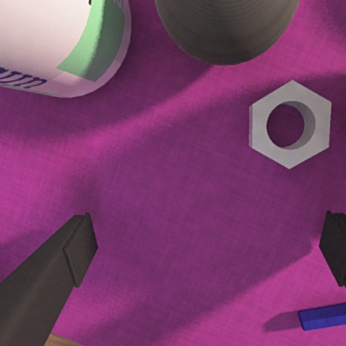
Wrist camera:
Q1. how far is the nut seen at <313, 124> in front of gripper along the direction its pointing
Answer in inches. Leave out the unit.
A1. 0.3

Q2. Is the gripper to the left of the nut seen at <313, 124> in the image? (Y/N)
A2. Y

